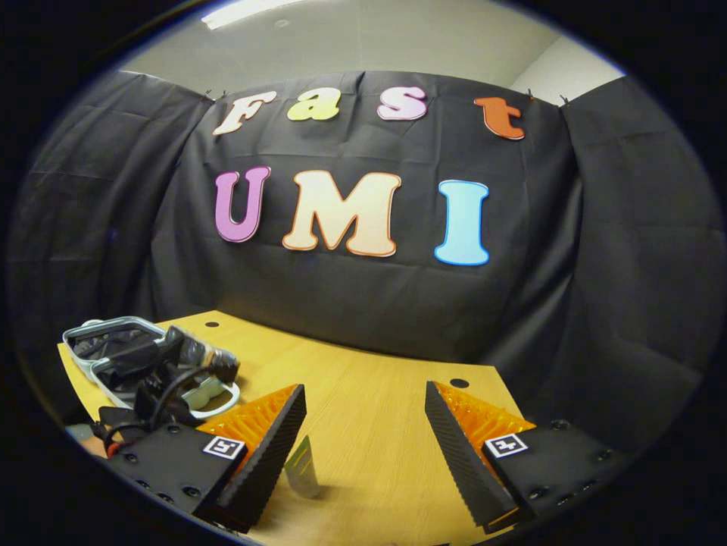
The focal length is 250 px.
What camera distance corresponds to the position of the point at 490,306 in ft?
2.215

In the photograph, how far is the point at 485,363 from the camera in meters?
0.685

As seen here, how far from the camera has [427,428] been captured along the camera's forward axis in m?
0.371

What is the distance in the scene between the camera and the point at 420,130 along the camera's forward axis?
724 mm

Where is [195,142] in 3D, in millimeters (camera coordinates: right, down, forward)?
(-869, -772, 838)

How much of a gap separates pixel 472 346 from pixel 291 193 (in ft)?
2.746

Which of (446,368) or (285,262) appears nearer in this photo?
(446,368)

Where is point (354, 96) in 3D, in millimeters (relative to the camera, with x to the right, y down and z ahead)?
(-43, -843, 759)

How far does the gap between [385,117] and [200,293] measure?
110.6 cm

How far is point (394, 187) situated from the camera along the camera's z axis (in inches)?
28.91

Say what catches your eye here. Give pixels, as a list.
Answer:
- suitcase [110, 349]

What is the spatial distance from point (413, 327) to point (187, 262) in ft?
3.192

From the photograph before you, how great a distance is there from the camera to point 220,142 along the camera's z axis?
0.828 meters

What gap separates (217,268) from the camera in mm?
825

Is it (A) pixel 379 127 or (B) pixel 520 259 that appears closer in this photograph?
(B) pixel 520 259

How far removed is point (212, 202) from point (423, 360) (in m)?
1.046

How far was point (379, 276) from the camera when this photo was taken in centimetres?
73.4
